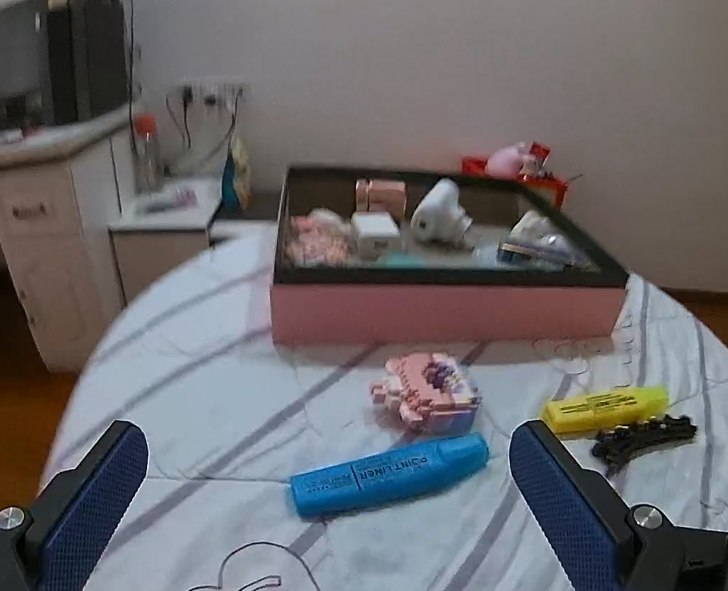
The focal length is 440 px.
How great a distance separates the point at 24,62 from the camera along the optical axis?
0.935m

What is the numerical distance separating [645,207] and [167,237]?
1880 mm

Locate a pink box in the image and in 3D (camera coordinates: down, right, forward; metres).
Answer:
[442,313], at (0.012, 0.054, 0.298)

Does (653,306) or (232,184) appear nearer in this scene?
(653,306)

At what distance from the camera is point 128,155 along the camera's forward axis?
1.158 metres

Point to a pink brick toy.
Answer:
(427,394)

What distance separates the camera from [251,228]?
46.01 inches

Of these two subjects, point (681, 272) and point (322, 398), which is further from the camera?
point (681, 272)

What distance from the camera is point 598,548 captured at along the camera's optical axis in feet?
0.211

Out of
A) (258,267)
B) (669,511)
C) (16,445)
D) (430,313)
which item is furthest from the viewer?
(16,445)

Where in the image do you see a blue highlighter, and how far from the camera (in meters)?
[391,472], 0.196 meters

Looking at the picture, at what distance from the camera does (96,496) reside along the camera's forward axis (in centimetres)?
7.4

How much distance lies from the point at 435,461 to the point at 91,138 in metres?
1.125

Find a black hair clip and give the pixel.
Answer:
(648, 435)

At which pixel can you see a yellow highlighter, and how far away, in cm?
(605,409), 24.2 cm

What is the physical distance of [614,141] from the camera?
1466mm

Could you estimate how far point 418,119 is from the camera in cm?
137.7

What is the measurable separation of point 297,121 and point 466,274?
122.4 cm

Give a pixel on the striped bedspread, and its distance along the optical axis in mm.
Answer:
(221, 369), 260 mm

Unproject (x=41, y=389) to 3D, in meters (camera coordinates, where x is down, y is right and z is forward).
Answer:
(0.294, -0.985, 1.061)

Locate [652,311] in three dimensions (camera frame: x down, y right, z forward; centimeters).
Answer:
(1.5, 29.0, 37.1)

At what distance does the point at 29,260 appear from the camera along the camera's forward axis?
929 mm

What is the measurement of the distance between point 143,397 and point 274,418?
80mm
